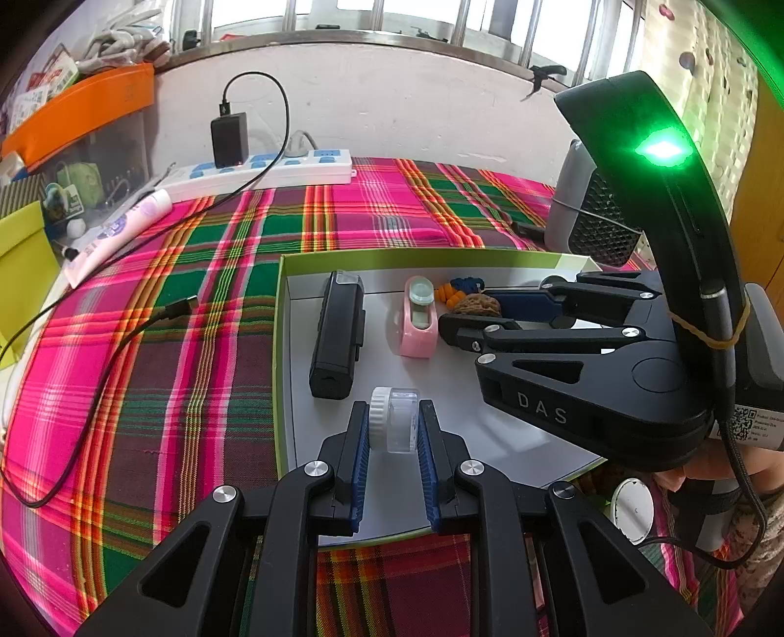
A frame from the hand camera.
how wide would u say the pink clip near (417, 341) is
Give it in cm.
about 1.8 cm

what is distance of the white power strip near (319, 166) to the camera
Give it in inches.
about 11.7 in

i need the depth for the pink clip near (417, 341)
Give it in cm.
about 15.4 cm

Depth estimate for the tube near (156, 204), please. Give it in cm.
about 22.7 cm

